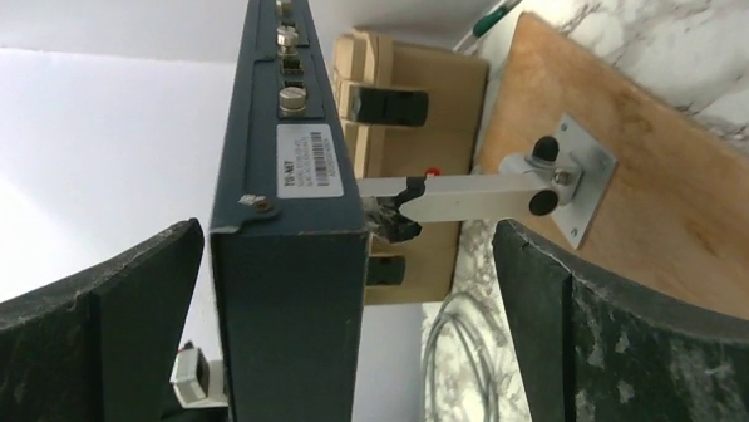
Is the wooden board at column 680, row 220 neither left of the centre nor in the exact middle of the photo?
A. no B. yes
B
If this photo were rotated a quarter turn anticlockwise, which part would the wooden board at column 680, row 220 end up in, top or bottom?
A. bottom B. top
B
